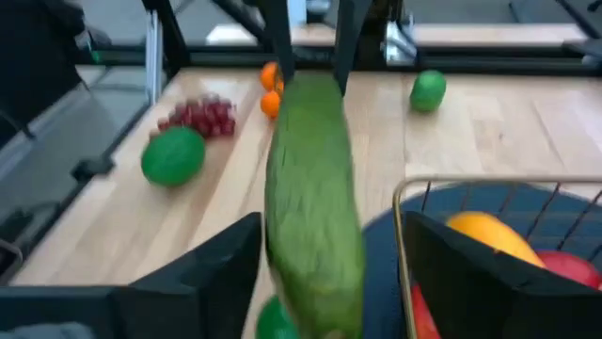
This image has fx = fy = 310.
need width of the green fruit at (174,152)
8.1 cm.
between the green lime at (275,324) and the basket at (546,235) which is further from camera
The basket.
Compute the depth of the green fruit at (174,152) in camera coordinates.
36.6 cm.
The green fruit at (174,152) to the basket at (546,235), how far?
41.6 cm.
